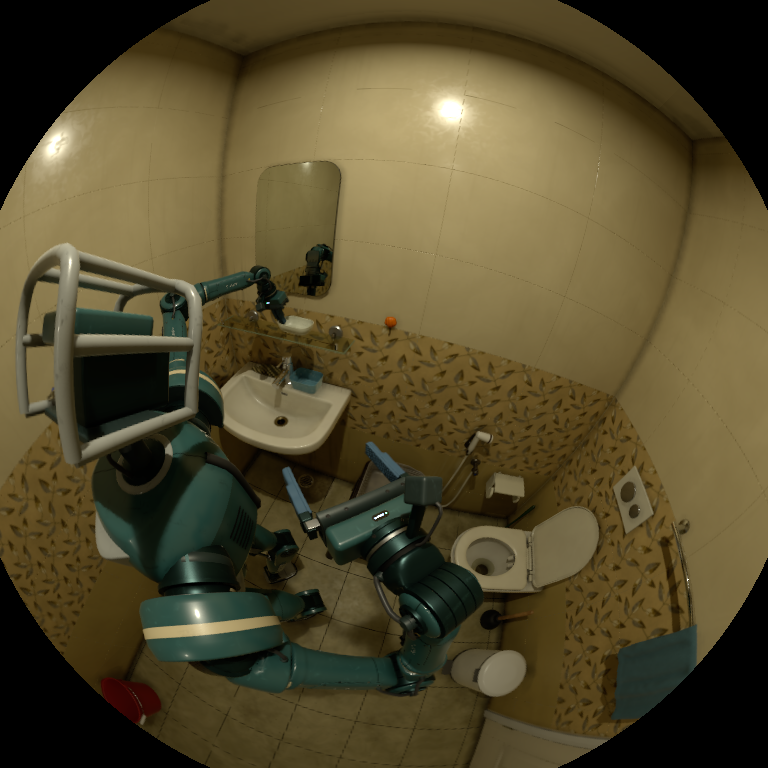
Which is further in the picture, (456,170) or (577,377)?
(577,377)

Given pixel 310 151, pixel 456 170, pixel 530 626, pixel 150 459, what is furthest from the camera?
pixel 530 626

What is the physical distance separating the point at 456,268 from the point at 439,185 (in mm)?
284

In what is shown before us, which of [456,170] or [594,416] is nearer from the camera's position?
[456,170]

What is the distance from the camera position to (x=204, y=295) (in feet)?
1.854

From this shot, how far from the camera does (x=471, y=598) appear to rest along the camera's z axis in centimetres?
14.8

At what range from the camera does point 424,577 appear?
175mm

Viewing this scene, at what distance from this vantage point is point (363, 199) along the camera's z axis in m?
0.683

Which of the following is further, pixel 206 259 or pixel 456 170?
pixel 206 259

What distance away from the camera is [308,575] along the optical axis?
1.092m

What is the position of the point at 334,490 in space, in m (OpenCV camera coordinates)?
(-0.331, 0.713, 1.578)

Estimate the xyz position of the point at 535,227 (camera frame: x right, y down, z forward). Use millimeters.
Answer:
(477, -493, 594)

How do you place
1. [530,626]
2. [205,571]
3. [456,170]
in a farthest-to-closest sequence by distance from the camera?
[530,626], [456,170], [205,571]

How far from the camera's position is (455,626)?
0.437ft

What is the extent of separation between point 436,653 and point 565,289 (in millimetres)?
978

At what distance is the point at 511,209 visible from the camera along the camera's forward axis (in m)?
0.587

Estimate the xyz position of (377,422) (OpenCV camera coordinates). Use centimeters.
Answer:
(-3.2, 18.9, 123.5)

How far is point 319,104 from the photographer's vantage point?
0.473 m

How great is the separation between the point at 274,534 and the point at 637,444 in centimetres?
143.8

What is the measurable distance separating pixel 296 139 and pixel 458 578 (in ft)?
3.869

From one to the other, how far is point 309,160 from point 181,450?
3.102 ft

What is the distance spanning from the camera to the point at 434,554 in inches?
7.55

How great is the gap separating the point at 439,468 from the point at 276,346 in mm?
1060
